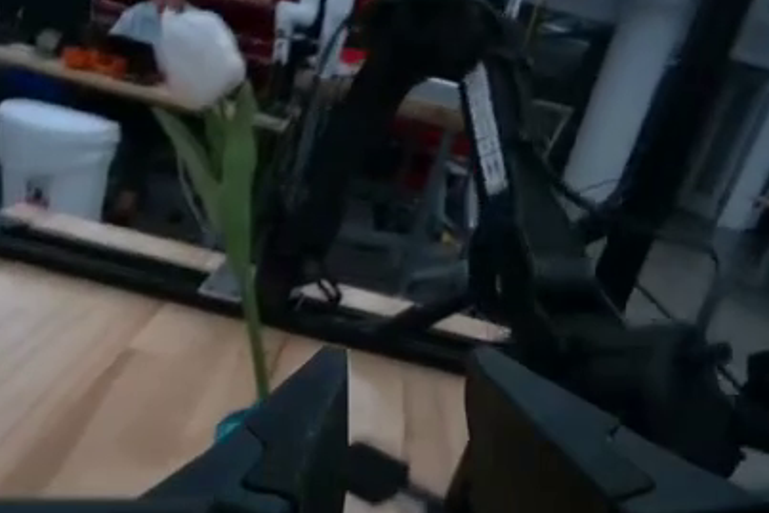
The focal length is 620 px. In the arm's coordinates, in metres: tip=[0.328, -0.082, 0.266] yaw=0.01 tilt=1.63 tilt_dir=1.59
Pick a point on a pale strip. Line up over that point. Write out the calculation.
Pale strip: at (483, 123)
Spot straight below the gripper: below the image
Offset right in the image ≈ 0.069 m
Offset up in the image ≈ 0.342 m
Image right, in the arm's axes = (cos(yaw), sin(yaw)) = (cos(0.01), sin(0.01)) = (1.000, 0.010)
Image up, in the arm's axes = (-sin(yaw), cos(yaw)) = (-0.010, 1.000)
Move = offset right · image right + offset up · image up = 0.069 · (1.000, 0.010) + 0.342 · (-0.010, 1.000) = (0.066, 0.343) m
Goal = tip + move = (0.328, -0.082) + (0.066, 0.343) = (0.394, 0.261) m
Distance to move = √(0.066² + 0.343²) = 0.349 m
Lined up before the move (within 0.02 m)? 0.349 ≥ 0.02, so no
